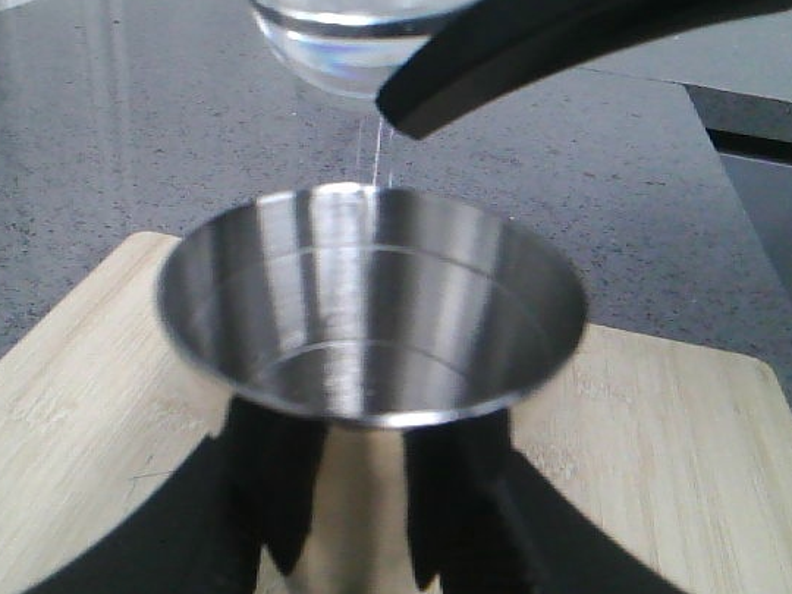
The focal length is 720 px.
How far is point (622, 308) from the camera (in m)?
0.36
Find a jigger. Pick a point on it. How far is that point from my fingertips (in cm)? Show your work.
Where the fingertips would meet: pixel (354, 444), depth: about 11.6 cm
Jigger: pixel (371, 323), depth: about 10.7 cm
Ahead = object depth - fingertip depth = 10.7 - 11.6 = -0.9 cm
Right of the fingertips: about 0.3 cm
Down from the fingertips: about -2.0 cm
Distance = sqrt(ahead^2 + right^2 + down^2) = sqrt((-0.9)^2 + 0.3^2 + (-2.0)^2) = 2.2 cm
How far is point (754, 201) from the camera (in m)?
0.74
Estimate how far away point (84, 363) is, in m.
0.26
